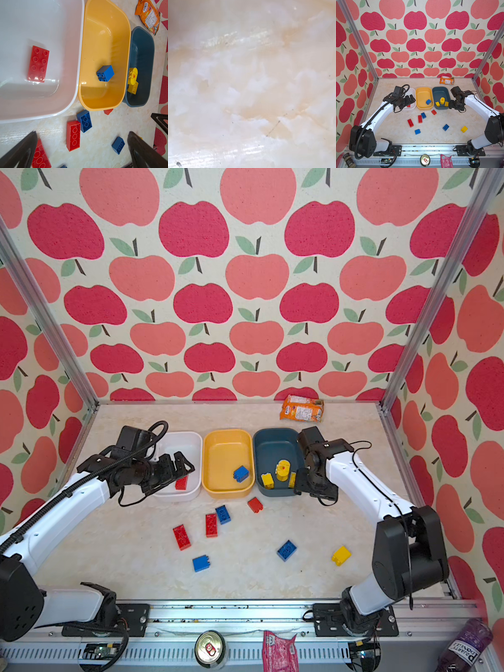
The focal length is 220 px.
Question: what's the gap in depth from the spot at pixel (240, 27) to the spot at pixel (307, 128)
[mm]
Answer: 31 millimeters, approximately.

Question: Depth-wise, which is further back, the spot at pixel (198, 55) or the spot at pixel (312, 161)?
Answer: The spot at pixel (312, 161) is the farther one.

Question: Checking: how far is the spot at pixel (271, 77) from the spot at pixel (307, 128), in mm?
Answer: I get 55 millimeters.

Question: i need the depth for the spot at pixel (271, 77)
[mm]
Answer: 186 millimeters from the camera.

Question: How far into the scene is the spot at pixel (310, 114), counting from the camera, in mm?
Answer: 202 millimeters from the camera.

Question: depth of the spot at pixel (236, 145)
[mm]
Answer: The camera is 189 millimeters from the spot at pixel (236, 145).

